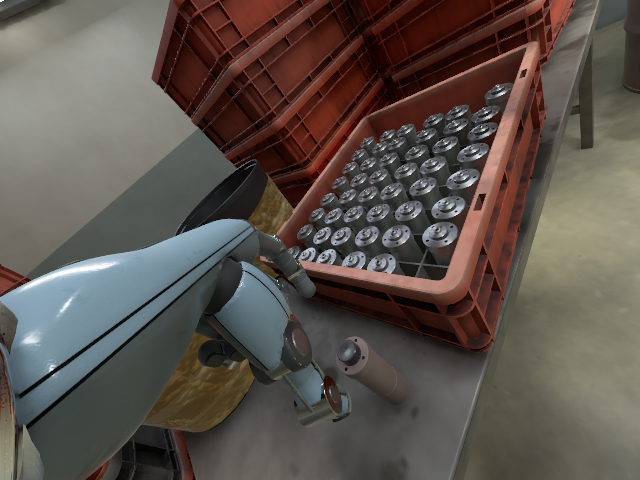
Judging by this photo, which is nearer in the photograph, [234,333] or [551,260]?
[234,333]

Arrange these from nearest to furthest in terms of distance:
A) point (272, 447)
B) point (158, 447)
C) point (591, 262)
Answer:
1. point (272, 447)
2. point (158, 447)
3. point (591, 262)

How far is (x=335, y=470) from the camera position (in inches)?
9.70

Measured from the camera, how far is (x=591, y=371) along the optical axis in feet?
2.431

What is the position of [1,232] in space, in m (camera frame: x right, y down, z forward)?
(-1.447, -0.034, 1.119)

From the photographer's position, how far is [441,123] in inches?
15.30

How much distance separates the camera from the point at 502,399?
0.815m

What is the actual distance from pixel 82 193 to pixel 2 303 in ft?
5.619

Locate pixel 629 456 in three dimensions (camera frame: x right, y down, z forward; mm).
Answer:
(771, 539, 614)

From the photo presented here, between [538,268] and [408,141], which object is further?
[538,268]

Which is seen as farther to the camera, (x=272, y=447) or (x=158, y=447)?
(x=158, y=447)

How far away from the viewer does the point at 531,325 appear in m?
0.897

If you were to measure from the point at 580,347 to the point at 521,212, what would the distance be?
872 millimetres

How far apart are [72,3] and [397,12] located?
5.515 ft

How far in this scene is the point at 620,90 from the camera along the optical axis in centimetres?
133.1

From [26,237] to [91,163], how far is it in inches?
17.76

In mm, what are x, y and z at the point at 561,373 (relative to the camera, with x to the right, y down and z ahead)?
(760, 420, 775)

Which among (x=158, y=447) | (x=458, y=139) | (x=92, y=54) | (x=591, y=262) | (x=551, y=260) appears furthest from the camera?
(x=92, y=54)

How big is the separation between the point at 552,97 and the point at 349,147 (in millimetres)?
344

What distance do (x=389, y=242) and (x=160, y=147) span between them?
1.671m

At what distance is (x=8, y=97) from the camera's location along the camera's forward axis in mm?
1106

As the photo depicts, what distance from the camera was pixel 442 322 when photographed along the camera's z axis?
0.762ft

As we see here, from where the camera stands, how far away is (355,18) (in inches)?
25.36
